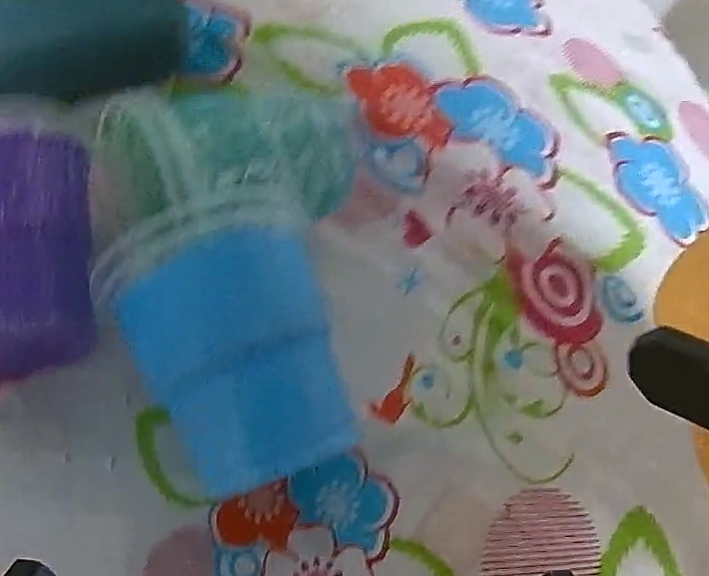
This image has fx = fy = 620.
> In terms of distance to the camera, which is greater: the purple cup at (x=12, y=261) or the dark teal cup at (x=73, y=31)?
the dark teal cup
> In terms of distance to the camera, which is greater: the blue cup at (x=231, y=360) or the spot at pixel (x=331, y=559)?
the spot at pixel (x=331, y=559)
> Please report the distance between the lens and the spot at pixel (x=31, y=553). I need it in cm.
approx. 17.6 centimetres
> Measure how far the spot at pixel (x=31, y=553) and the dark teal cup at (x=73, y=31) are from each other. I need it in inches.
approx. 8.5 inches
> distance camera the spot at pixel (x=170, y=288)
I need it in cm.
approx. 16.8 centimetres
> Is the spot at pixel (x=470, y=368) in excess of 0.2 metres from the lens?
yep
